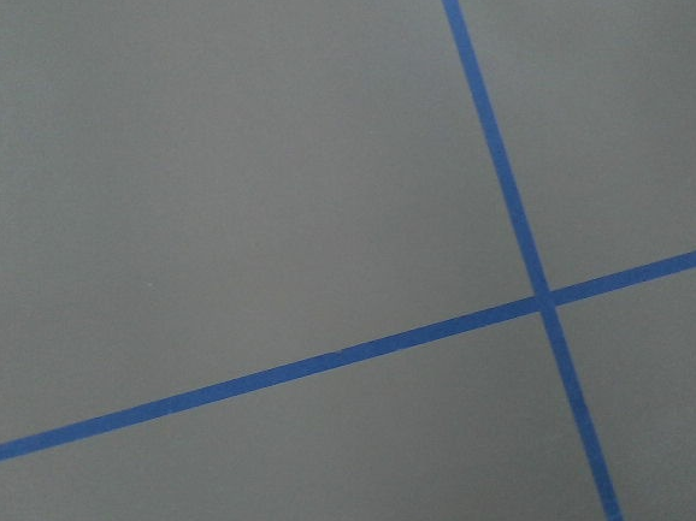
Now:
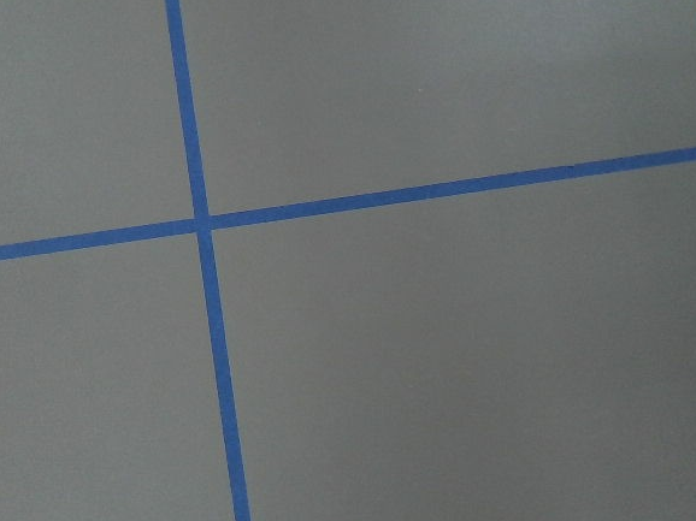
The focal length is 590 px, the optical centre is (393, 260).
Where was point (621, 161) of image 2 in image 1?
[396, 338]
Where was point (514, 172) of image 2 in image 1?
[269, 369]
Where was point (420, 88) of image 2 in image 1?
[153, 283]
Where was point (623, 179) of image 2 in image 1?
[399, 360]
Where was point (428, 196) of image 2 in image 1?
[170, 411]
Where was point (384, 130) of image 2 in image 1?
[115, 339]
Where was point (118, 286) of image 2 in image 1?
out of view
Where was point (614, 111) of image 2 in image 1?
[384, 278]
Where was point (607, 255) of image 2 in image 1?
[386, 454]
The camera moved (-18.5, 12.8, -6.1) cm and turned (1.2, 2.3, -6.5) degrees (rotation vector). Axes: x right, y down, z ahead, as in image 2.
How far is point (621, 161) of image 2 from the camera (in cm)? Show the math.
Match in image 1: (396, 338)
Lens distortion: small
Without the rotation = (396, 338) rotated by (-1.2, -2.3, 6.5) degrees = (363, 349)
Parallax in x = 363 - 621 = -258 px
Pixels from centre = 363 - 393 = -30 px
Depth = (focal length · move right - pixels from centre · move ahead) / parallax = (590 · (-18.5) - (-30) · (-6.1)) / (-258) = (-10915 - 183) / (-258) = -11098 / (-258) = 43.0 cm
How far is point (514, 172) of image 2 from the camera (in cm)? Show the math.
Match in image 1: (269, 369)
Lens distortion: small
Without the rotation = (269, 369) rotated by (-1.2, -2.3, 6.5) degrees = (231, 367)
Parallax in x = 231 - 514 = -283 px
Pixels from centre = 231 - 393 = -162 px
Depth = (focal length · move right - pixels from centre · move ahead) / parallax = (590 · (-18.5) - (-162) · (-6.1)) / (-283) = (-10915 - 988.2) / (-283) = -11903.2 / (-283) = 42.1 cm
